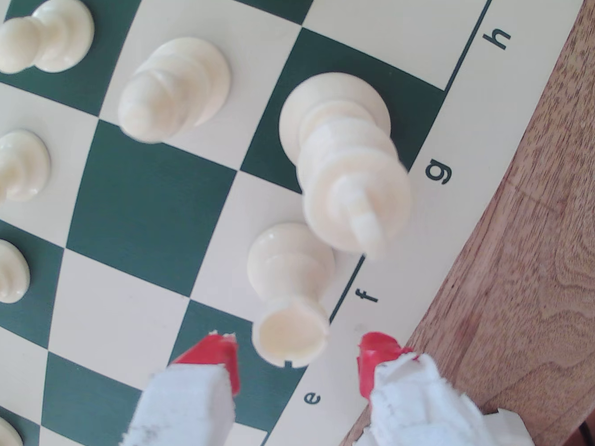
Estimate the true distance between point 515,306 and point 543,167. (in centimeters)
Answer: Close to 4.2 centimeters.
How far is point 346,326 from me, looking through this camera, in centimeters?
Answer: Somewhere near 14.5 centimeters.
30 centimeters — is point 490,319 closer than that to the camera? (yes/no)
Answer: Yes
